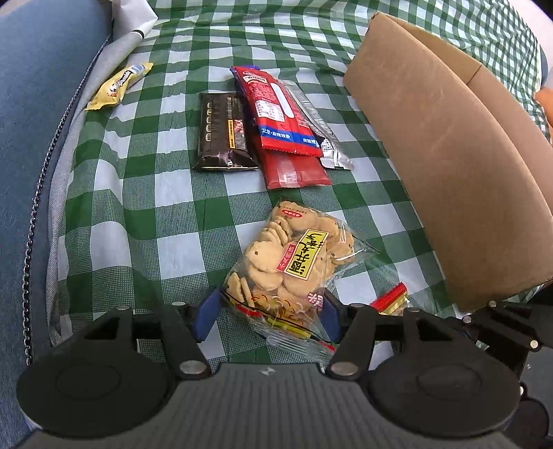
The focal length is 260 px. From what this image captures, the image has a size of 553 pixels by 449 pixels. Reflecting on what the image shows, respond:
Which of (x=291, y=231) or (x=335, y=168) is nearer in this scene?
(x=291, y=231)

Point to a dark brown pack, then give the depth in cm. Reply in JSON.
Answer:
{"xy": [223, 133], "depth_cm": 21.4}

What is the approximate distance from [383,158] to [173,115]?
236mm

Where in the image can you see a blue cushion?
(31, 104)

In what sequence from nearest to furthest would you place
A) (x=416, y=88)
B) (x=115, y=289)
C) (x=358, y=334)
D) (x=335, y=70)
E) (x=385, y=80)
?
(x=358, y=334) < (x=115, y=289) < (x=416, y=88) < (x=385, y=80) < (x=335, y=70)

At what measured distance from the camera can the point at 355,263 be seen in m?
0.198

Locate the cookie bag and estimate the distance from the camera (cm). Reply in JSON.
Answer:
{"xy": [294, 263], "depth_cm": 14.7}

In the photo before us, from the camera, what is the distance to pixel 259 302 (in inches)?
5.45

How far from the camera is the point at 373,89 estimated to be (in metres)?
0.267

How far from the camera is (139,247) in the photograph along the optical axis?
16.8 centimetres

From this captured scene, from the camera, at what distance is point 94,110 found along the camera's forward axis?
0.648 feet

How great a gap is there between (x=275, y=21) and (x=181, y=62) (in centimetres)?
24.3

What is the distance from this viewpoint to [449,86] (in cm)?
15.9

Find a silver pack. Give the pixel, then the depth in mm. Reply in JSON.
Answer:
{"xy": [325, 138], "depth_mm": 236}

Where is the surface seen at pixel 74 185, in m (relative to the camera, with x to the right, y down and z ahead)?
(-0.149, -0.034, 0.153)

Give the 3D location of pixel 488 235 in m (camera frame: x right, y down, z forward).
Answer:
(0.183, 0.003, 0.158)

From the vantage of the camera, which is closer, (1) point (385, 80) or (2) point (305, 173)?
(2) point (305, 173)

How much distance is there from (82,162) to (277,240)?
166mm

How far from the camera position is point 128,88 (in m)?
0.247

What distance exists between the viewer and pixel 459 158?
0.174 metres

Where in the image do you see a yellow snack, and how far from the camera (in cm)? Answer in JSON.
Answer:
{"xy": [119, 86], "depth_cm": 21.4}

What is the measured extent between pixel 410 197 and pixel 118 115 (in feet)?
1.076
